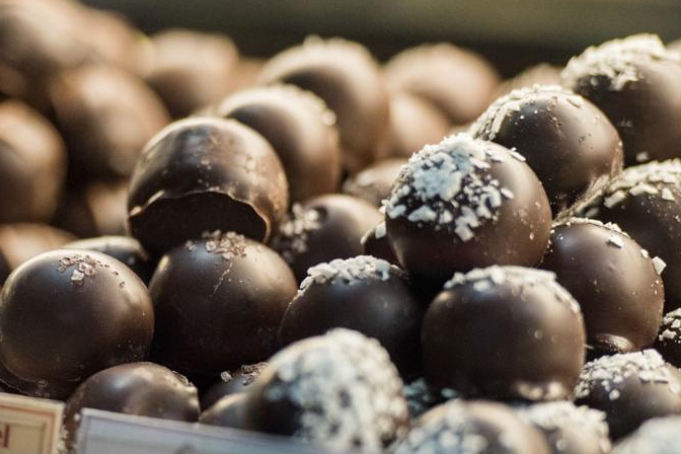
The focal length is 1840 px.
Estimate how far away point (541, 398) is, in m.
0.344
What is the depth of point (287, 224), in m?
0.433
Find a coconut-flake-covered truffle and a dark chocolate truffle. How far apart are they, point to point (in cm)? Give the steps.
Coconut-flake-covered truffle: at (466, 210), depth ~ 35.8 cm
Dark chocolate truffle: at (504, 335), depth ~ 34.1 cm
Difference in the image plane ~ 2.5 cm
Depth difference = 35.8 - 34.1 = 1.7 cm
Straight-line distance = sqrt(difference in the image plane**2 + depth difference**2) = sqrt(2.5**2 + 1.7**2) = 3.0 cm
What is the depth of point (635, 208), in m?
0.397
